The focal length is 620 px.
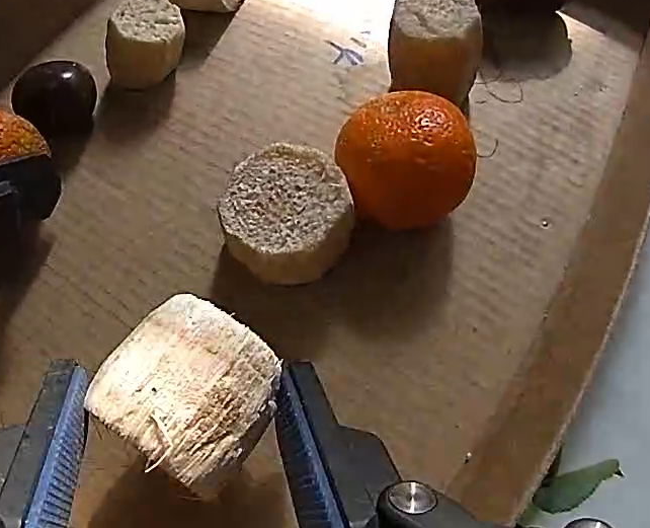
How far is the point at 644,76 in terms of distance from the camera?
0.567ft

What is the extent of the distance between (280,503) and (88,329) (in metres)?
0.067

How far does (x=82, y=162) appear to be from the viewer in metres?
0.176

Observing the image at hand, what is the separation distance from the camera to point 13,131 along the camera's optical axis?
0.155 m

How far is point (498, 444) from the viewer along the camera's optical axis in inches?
5.10

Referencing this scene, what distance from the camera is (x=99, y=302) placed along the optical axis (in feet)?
0.510

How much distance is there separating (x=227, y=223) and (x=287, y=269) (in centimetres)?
1.7

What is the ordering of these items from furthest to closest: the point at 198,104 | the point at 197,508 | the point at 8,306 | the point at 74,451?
the point at 198,104, the point at 8,306, the point at 197,508, the point at 74,451

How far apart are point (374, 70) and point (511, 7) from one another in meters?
0.053

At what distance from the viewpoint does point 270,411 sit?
11.3 centimetres

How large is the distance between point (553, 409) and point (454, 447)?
0.105 feet

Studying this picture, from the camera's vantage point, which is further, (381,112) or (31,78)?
(31,78)

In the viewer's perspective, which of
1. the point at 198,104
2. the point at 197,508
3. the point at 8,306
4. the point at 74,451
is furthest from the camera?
the point at 198,104

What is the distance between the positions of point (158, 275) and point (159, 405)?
2.56 inches

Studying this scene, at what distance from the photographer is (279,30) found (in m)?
0.197

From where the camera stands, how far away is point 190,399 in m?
0.100

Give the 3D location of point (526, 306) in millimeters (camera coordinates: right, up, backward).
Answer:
(52, -11, -153)

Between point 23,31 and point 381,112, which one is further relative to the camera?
point 23,31

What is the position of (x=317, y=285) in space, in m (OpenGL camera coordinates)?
(-0.002, -0.005, -0.156)

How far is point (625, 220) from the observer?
134 millimetres

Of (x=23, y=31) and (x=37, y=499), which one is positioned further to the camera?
(x=23, y=31)

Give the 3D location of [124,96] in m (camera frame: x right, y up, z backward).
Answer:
(-0.064, 0.054, -0.187)

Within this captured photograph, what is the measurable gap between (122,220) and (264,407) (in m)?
0.082
